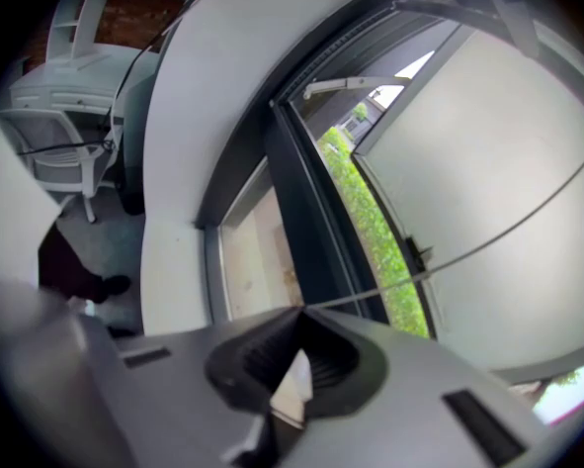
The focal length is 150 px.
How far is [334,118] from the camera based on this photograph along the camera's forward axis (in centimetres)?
41.9

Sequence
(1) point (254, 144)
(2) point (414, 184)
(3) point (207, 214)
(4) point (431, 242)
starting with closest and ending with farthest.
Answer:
(4) point (431, 242), (2) point (414, 184), (1) point (254, 144), (3) point (207, 214)

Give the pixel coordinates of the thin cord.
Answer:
(456, 259)

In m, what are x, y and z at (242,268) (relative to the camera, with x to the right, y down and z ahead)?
(-0.273, 0.190, 0.790)

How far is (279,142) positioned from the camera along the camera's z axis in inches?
10.04

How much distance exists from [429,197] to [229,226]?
34.29 inches

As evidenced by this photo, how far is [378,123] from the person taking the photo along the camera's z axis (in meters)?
0.351

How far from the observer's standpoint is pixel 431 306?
0.267m

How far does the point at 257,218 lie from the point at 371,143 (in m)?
0.706

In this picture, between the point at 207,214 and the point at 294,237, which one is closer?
the point at 294,237

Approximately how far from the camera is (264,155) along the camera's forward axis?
1.478 feet

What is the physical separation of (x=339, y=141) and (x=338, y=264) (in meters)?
2.172

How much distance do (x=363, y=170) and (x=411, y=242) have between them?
268 mm

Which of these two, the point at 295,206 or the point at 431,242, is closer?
the point at 295,206

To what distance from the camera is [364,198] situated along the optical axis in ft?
4.087

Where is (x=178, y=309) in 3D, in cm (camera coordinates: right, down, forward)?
(-49.6, 32.2, 52.0)

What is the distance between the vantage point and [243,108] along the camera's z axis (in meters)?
0.327

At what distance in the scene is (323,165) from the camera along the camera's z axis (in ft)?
0.630
